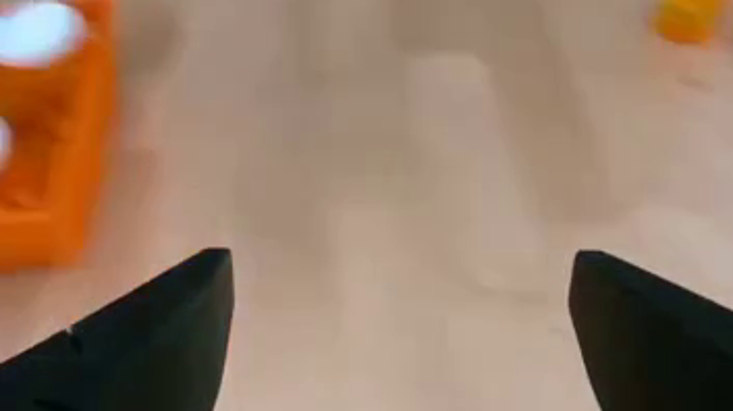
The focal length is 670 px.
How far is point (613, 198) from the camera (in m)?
0.327
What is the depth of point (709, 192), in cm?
32.5
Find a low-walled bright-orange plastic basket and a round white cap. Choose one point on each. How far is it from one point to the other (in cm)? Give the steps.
Low-walled bright-orange plastic basket: pixel (17, 229), depth ≈ 28.8 cm
Round white cap: pixel (40, 36), depth ≈ 33.4 cm
Gap in the image plane ≈ 9.2 cm
Depth gap = 33.4 - 28.8 = 4.6 cm
Straight-line distance = √(gap in the image plane² + depth gap²) = √(9.2² + 4.6²) = 10.3 cm
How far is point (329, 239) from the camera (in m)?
0.322
